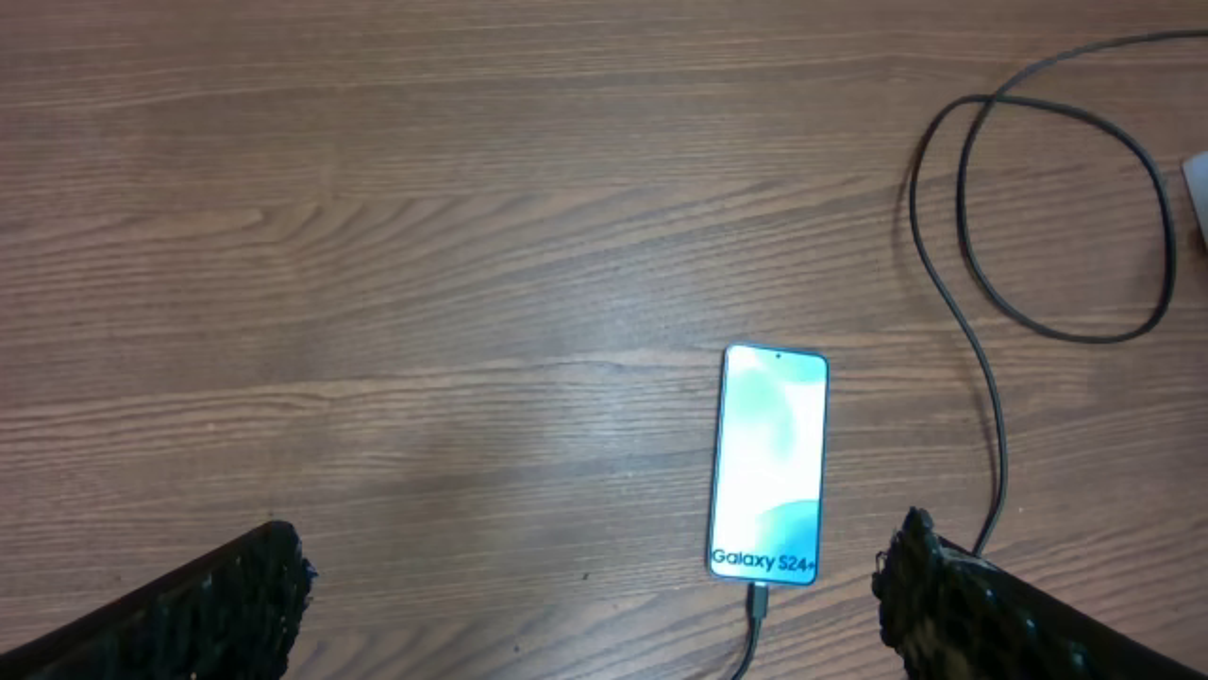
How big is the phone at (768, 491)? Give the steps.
Real size ≈ 15.6 cm
Edges: (761, 580), (780, 351)
Apparent size = √((780 − 761)² + (580 − 351)²) = 230 px
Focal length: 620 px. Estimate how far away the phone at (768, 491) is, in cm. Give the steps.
Depth = focal length × real size ÷ apparent size = 620 × 15.6 ÷ 230 = 42.1 cm
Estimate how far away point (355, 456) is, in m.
0.399
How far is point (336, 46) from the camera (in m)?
0.446
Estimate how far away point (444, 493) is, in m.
0.401
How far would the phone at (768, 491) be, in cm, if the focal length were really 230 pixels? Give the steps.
Depth = focal length × real size ÷ apparent size = 230 × 15.6 ÷ 230 = 15.6 cm
